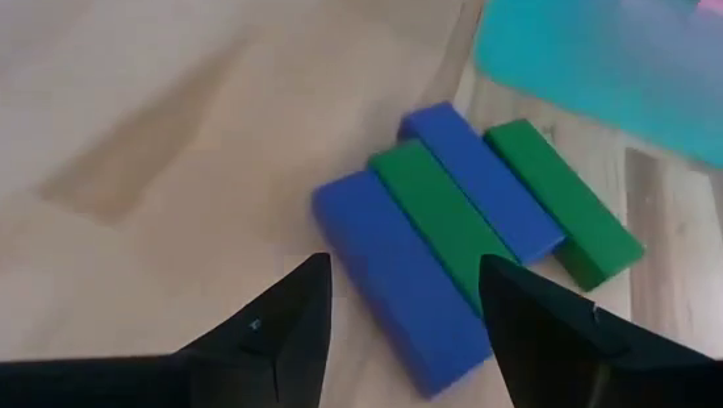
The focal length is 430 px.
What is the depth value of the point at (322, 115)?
19.0 cm.
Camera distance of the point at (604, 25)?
18.0 cm.
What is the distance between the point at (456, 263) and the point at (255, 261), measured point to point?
6.8 cm.
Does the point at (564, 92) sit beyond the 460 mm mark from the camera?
No.
